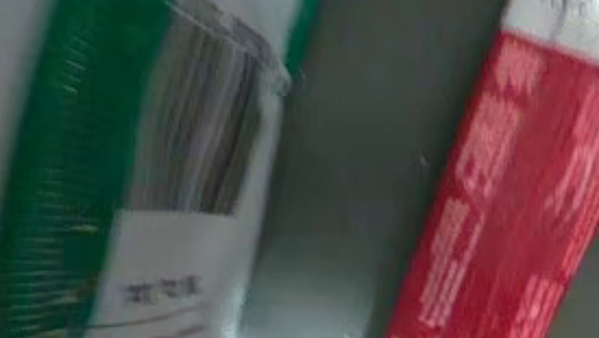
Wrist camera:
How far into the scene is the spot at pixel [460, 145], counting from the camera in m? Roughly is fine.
0.13
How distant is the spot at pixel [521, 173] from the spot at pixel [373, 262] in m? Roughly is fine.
0.03
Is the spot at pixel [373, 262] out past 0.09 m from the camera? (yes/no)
yes
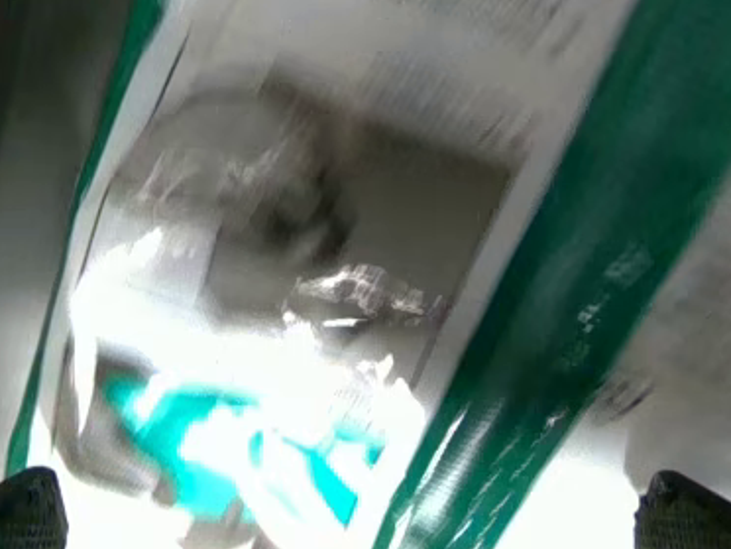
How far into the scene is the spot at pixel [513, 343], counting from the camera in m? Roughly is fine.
0.09
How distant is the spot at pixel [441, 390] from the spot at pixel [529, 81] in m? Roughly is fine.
0.04
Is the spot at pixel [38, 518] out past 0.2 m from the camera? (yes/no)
no
